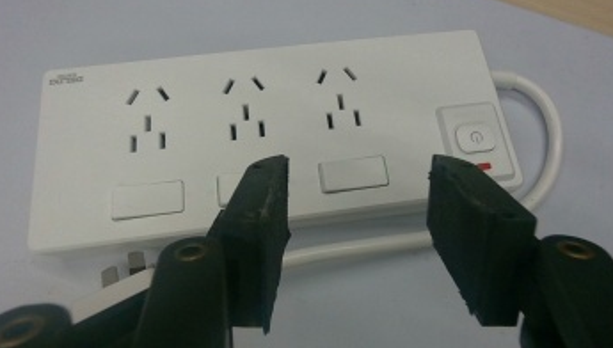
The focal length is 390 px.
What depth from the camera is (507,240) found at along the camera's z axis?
7.1 cm

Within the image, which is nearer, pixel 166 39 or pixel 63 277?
pixel 63 277

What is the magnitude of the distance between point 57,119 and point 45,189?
0.105ft

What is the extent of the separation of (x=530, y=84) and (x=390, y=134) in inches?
3.49

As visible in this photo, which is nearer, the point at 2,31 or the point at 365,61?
the point at 365,61

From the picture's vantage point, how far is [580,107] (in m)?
0.20

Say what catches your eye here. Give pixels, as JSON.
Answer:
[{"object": "white cord", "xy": [553, 126]}]

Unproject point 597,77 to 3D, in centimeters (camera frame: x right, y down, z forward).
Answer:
(16.7, -5.5, 21.0)

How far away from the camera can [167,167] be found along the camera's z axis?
16.9 cm

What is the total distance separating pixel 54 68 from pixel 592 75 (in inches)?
11.82

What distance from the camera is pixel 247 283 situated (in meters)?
0.07

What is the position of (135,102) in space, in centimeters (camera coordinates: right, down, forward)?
(-7.8, -3.3, 17.9)

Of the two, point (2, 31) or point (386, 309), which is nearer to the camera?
point (386, 309)

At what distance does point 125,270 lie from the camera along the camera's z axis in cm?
17.6

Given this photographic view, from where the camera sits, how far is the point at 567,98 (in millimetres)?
206

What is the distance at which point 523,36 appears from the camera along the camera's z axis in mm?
218

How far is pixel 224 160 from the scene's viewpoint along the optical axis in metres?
0.17
